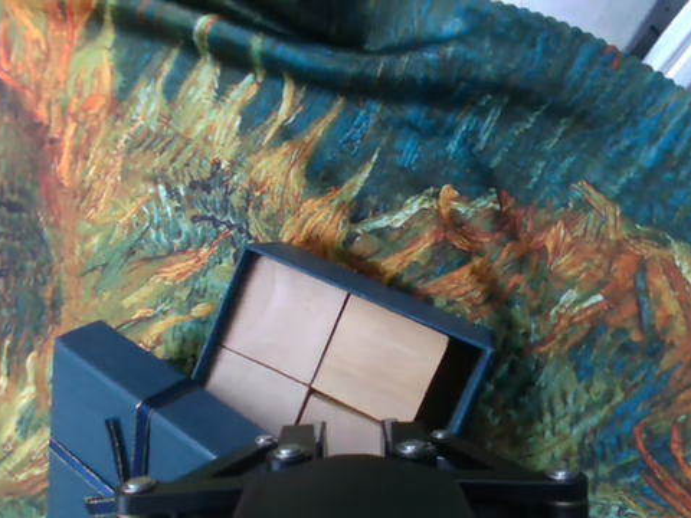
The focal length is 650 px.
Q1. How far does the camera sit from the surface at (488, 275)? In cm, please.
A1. 40.4

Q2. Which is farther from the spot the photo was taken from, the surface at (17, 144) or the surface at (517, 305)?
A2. surface at (17, 144)

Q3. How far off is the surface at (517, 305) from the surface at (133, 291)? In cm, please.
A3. 25.7

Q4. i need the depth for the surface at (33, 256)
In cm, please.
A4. 46.3

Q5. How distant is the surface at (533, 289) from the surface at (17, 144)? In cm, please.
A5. 36.4

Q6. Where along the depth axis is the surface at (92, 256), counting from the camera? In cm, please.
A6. 45.5

